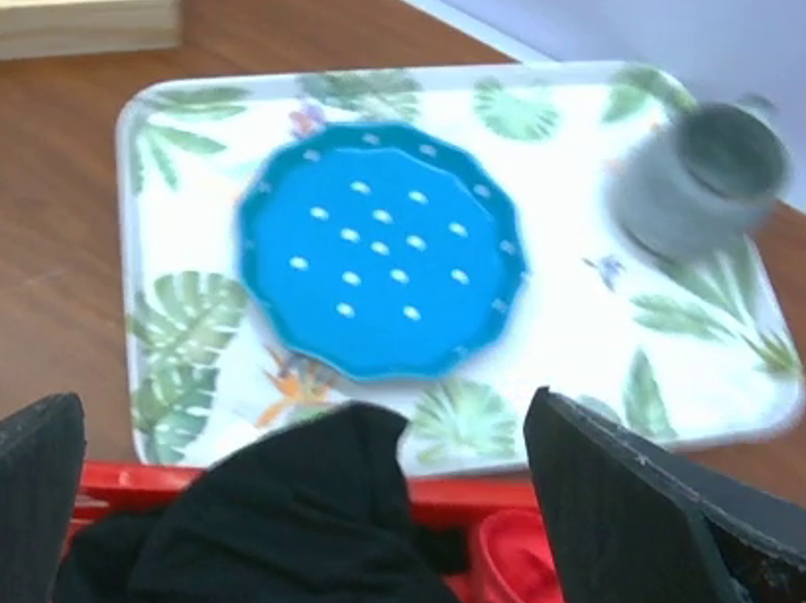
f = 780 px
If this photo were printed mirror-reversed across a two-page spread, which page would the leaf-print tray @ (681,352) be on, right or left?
Left.

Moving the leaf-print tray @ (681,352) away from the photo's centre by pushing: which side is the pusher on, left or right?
Left.

